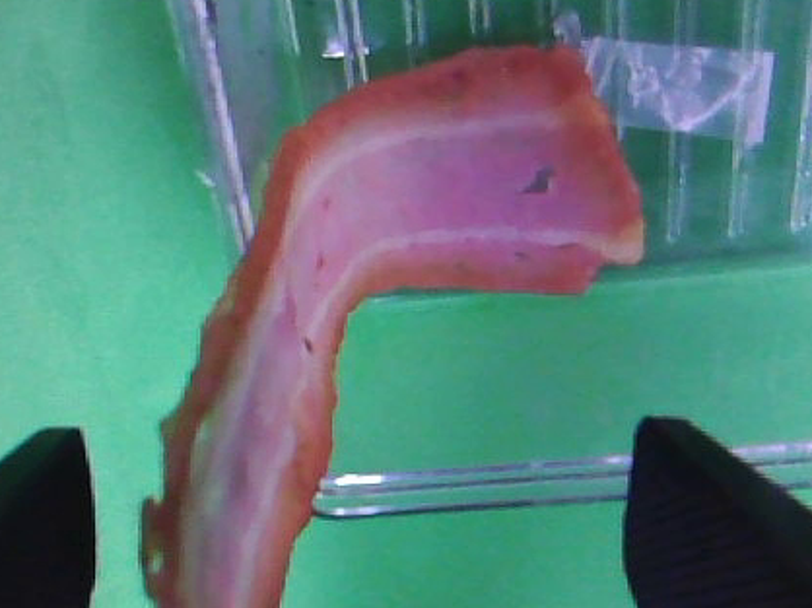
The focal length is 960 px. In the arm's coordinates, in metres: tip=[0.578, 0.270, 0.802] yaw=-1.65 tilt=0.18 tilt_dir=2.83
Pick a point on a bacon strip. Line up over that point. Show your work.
Bacon strip: at (469, 169)
Going straight down, the gripper lands at: (365, 250)
Error right in the picture ≈ 0.017 m
Error up in the picture ≈ 0.013 m
Picture right, in the arm's axes = (cos(yaw), sin(yaw)) = (cos(-1.65), sin(-1.65)) = (-0.079, -0.997)
Picture up, in the arm's axes = (-sin(yaw), cos(yaw)) = (0.997, -0.079)
Move = error right · picture right + error up · picture up = 0.017 · (-0.079, -0.997) + 0.013 · (0.997, -0.079) = (0.012, -0.018) m
Target = tip + move = (0.578, 0.270) + (0.012, -0.018) = (0.590, 0.252) m
Length of the move = √(0.012² + (-0.018)²) = 0.022 m
Already lined up (within 0.02 m)? 0.022 ≥ 0.02, so no
